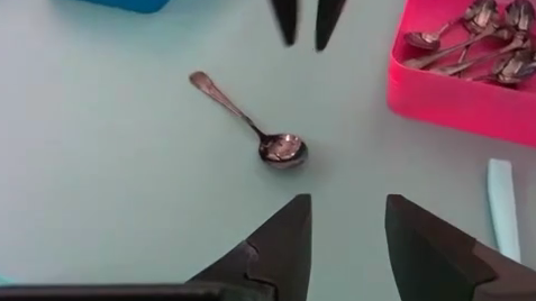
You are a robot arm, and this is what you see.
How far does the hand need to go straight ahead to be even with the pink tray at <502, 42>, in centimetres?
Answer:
About 34.1cm
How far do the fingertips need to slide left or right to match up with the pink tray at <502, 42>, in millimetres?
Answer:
205mm to the right
